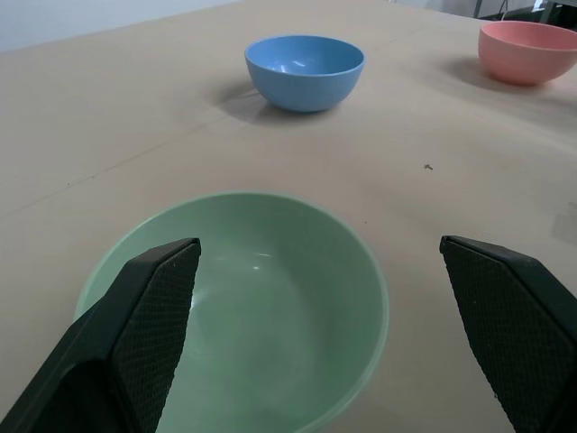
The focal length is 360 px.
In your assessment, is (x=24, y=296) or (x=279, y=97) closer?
(x=24, y=296)

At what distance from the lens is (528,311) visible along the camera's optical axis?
67 millimetres

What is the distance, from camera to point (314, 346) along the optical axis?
190 millimetres

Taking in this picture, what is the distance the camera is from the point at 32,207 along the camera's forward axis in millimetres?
280

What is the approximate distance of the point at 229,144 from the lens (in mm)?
349

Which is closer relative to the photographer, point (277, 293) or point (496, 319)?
point (496, 319)

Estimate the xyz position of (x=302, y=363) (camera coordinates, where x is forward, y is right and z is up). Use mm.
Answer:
(185, 7, -76)

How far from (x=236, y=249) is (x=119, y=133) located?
0.230 metres

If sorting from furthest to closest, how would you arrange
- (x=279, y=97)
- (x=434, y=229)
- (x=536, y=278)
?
(x=279, y=97) > (x=434, y=229) > (x=536, y=278)

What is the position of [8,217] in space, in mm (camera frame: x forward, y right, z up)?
(270, -216, 0)

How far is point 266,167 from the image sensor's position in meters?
0.322

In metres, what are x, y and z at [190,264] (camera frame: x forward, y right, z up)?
(0.095, -0.026, -0.013)

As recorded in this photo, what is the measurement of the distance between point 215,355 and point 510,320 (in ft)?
0.501

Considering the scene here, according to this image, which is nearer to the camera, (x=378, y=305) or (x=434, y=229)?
(x=378, y=305)

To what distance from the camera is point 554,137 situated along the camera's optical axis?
1.219ft

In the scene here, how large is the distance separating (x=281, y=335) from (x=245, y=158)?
0.606 feet

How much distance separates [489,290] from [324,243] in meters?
0.129

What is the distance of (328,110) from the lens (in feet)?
1.312

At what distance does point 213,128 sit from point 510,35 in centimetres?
46.2

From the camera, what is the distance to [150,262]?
0.249ft

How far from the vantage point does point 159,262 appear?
7.8 centimetres

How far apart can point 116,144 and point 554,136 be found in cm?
45.4

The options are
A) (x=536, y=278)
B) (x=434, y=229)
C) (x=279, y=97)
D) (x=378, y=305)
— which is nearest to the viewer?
(x=536, y=278)
